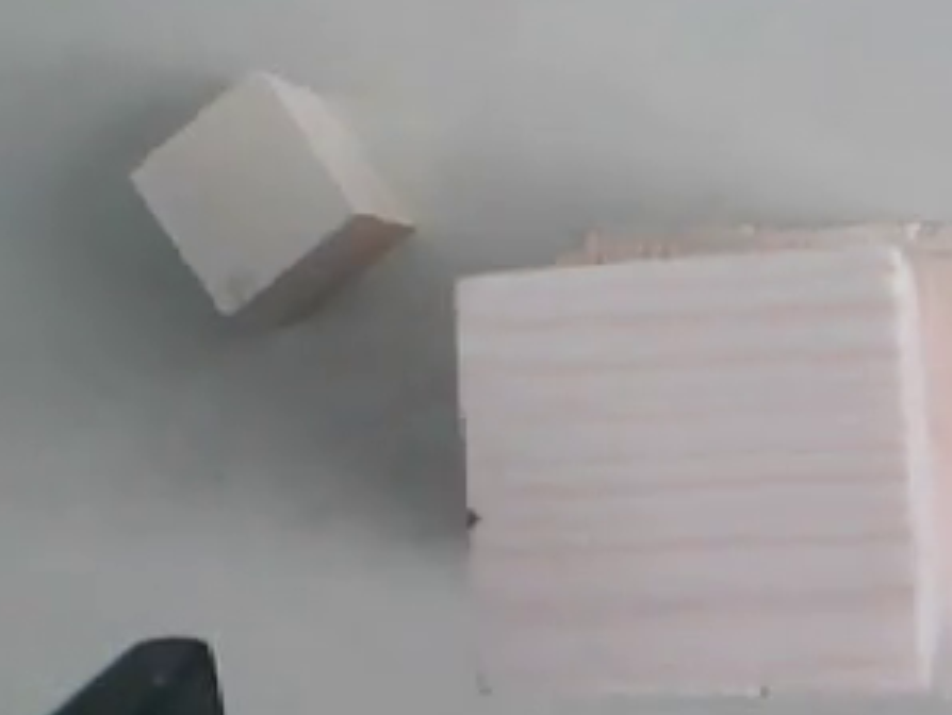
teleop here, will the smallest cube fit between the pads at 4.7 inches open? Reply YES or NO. YES
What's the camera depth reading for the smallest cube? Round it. The smallest cube lies at roughly 14 inches from the camera.
